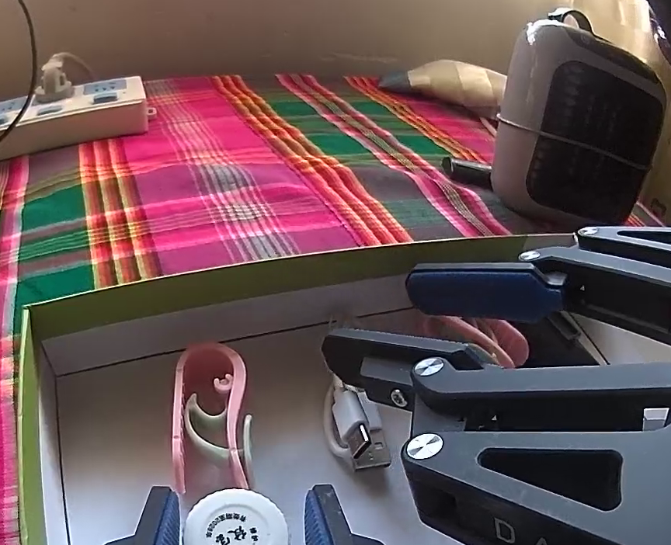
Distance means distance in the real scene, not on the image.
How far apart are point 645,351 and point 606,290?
90 mm

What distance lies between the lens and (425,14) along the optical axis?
54.3 centimetres

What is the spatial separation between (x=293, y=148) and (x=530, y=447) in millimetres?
280

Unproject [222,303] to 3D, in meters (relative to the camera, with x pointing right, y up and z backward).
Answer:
(-0.038, -0.010, -0.158)

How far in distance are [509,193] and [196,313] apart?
0.223 m

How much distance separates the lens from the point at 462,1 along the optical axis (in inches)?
21.48

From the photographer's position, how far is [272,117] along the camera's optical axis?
0.367 meters

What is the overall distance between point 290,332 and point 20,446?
0.108m

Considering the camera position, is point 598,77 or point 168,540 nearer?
point 168,540

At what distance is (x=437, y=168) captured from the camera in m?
0.339

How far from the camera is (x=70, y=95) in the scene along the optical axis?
1.010ft

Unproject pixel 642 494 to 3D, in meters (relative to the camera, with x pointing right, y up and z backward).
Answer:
(0.049, -0.029, -0.056)

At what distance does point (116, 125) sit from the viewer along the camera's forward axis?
0.998 ft

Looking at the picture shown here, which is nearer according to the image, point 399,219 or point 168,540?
point 168,540

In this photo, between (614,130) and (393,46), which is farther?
(393,46)

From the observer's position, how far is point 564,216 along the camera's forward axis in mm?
297

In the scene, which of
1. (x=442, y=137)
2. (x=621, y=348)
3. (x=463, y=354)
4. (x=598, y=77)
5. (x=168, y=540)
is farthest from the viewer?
(x=442, y=137)

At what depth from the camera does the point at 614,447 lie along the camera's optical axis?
0.066m

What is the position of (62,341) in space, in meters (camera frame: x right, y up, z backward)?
(-0.088, -0.020, -0.137)

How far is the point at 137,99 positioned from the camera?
30.5cm

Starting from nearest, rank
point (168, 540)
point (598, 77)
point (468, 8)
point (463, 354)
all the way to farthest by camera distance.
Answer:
point (168, 540), point (463, 354), point (598, 77), point (468, 8)

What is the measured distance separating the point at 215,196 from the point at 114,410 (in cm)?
14.3

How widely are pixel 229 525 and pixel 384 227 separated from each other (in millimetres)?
184
